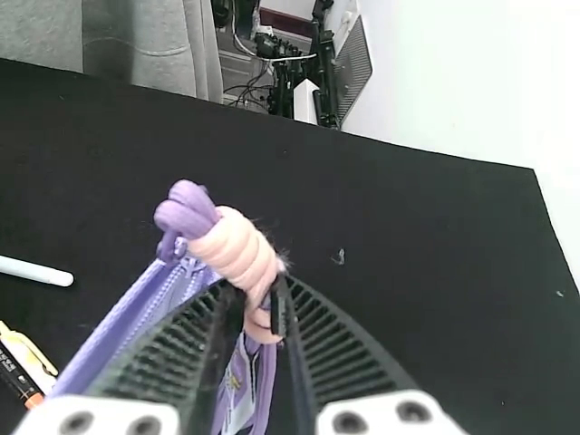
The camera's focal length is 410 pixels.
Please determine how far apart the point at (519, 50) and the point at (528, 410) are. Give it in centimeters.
55.0 cm

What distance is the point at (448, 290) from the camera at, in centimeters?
Its depth is about 43.1 cm.

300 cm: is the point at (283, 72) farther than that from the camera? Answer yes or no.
no

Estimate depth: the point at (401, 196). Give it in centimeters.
Depth: 48.1 cm.

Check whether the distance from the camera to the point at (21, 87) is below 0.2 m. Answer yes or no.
no

